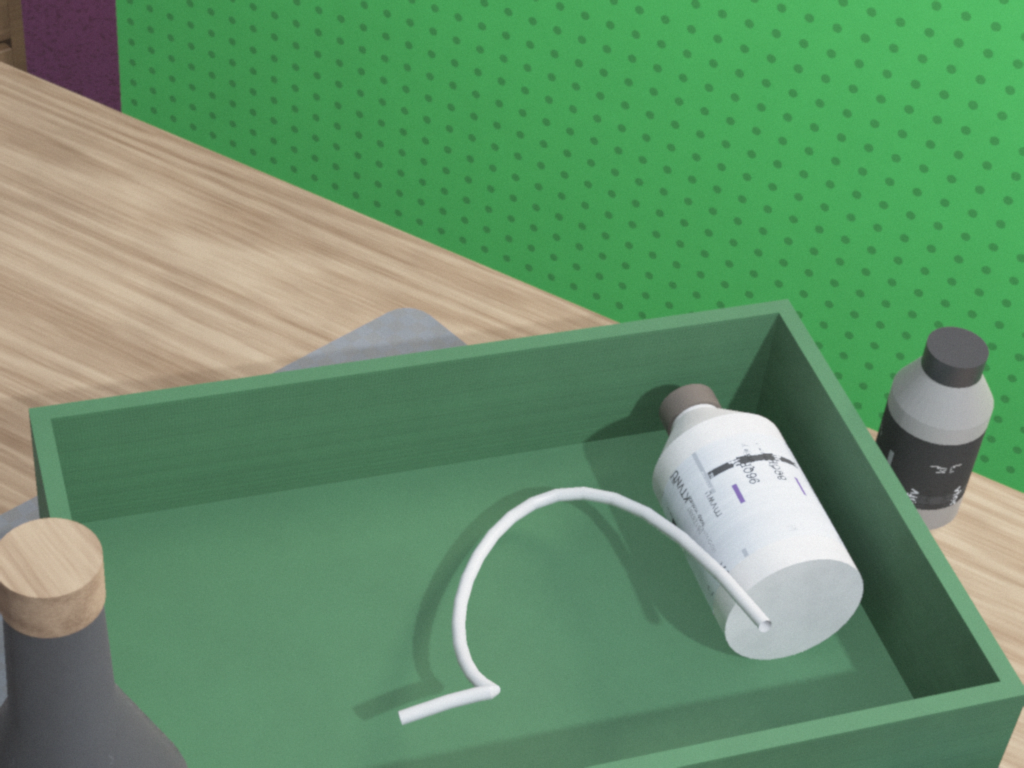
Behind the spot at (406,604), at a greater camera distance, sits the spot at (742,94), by 13.4 inches.
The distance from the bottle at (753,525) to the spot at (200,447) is 10.4 inches.
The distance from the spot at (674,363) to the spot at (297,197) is 10.8 inches.
